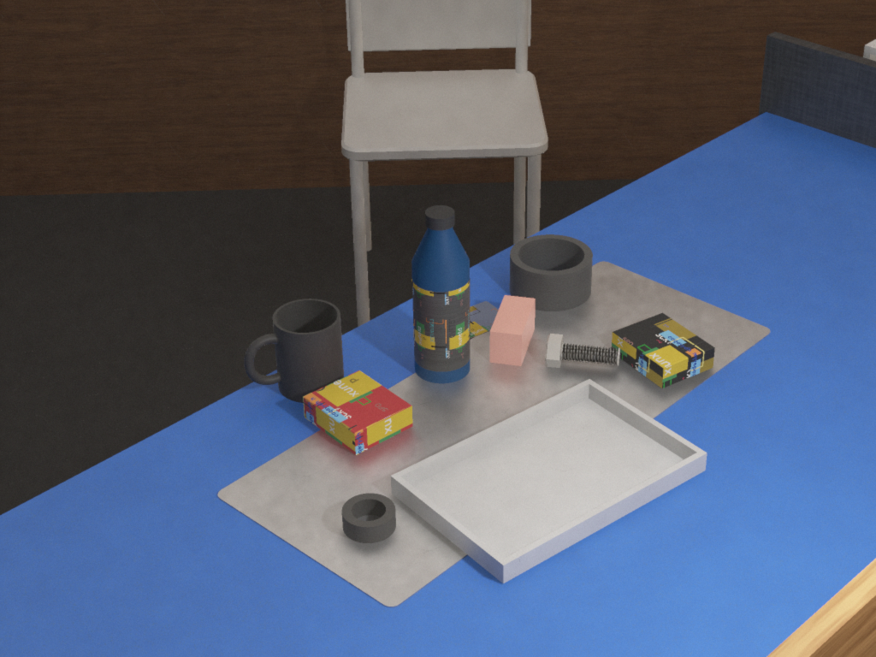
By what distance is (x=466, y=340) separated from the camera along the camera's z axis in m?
1.586

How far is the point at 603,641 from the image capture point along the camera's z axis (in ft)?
4.169

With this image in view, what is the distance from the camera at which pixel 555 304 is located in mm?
1712

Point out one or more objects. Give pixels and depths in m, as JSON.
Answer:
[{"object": "bottle", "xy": [440, 301], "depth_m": 1.543}, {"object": "box", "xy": [358, 411], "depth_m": 1.509}]

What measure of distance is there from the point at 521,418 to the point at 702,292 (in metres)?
0.354

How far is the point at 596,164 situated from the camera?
4027mm

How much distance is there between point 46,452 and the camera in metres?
3.054

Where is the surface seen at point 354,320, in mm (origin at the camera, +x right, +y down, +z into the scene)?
(-192, -19, 3466)

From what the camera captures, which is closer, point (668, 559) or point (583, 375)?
point (668, 559)

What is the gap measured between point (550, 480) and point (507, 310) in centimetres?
25.7

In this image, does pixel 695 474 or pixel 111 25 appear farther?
pixel 111 25

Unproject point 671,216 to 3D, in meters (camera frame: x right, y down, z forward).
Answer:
(0.295, -0.141, 1.909)

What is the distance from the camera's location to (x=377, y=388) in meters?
1.543

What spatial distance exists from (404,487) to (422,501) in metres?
0.028

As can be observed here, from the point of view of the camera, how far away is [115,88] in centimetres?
387.3

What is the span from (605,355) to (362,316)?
1825 mm

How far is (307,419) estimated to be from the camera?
5.067 ft

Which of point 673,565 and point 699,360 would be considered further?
point 699,360
